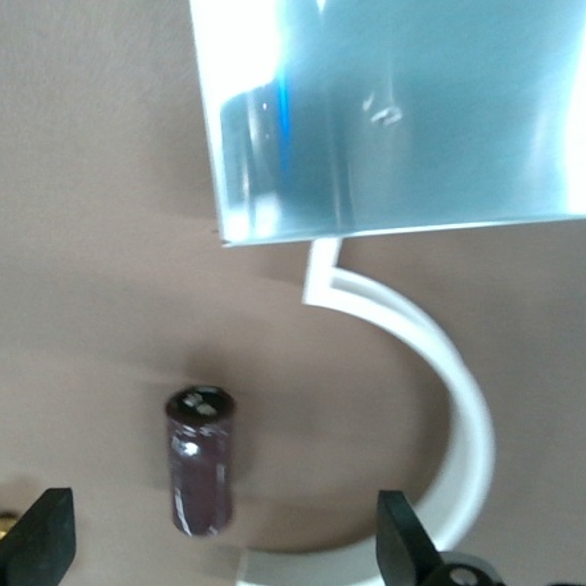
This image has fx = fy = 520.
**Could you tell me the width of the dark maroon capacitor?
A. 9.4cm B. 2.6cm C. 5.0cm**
B

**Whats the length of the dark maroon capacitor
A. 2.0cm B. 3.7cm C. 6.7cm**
C

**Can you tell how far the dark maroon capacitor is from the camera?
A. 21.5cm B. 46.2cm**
A

